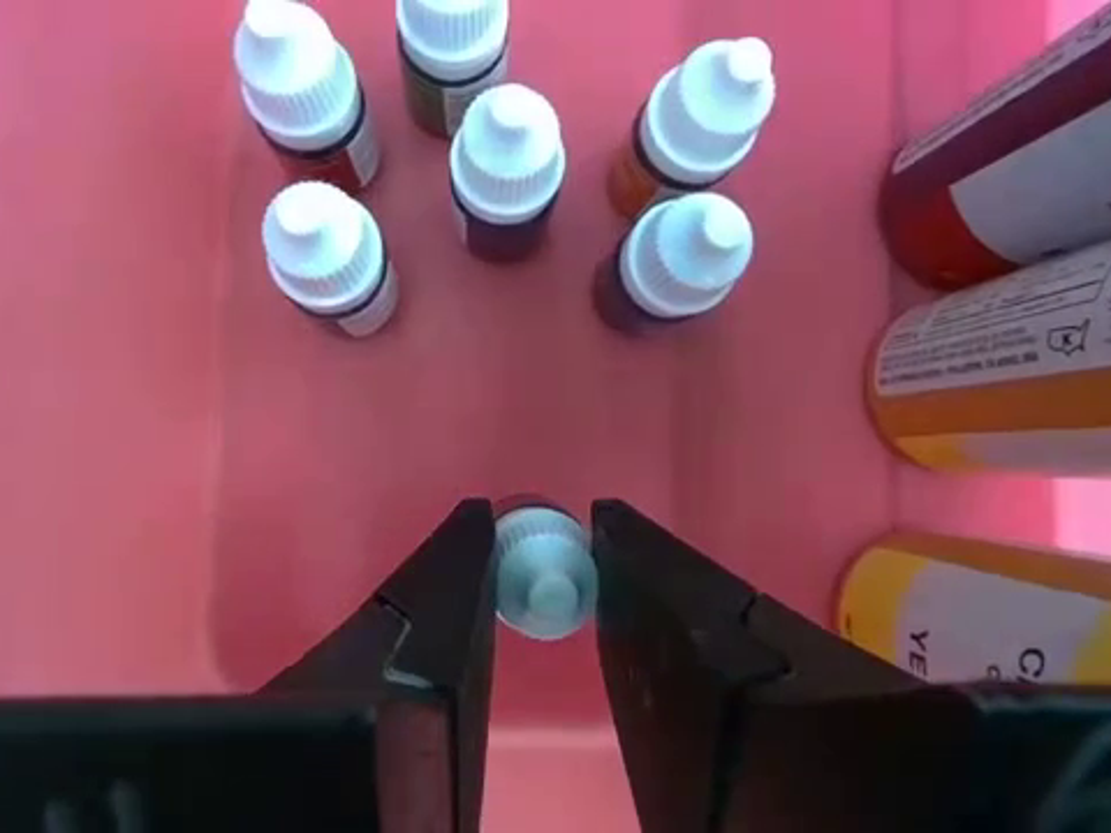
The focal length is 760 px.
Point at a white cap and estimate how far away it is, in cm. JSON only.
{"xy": [505, 160], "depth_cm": 10.9}
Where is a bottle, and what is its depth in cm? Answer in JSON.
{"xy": [711, 100], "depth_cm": 10.8}
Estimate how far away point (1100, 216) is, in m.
0.108
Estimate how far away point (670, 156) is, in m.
0.119
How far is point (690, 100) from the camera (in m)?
0.110
